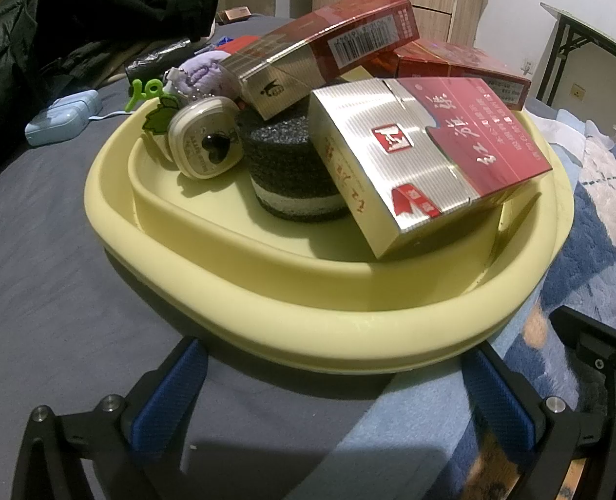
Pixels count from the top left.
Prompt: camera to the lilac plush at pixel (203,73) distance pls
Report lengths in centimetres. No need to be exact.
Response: 14

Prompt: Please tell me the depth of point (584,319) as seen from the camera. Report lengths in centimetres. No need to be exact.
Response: 9

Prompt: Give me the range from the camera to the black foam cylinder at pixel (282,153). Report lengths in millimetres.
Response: 110

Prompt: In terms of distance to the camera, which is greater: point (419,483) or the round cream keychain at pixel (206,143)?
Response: round cream keychain at pixel (206,143)

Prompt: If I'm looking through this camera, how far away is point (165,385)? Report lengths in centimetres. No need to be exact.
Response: 8

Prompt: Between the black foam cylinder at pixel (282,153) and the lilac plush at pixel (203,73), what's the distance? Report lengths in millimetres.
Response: 85

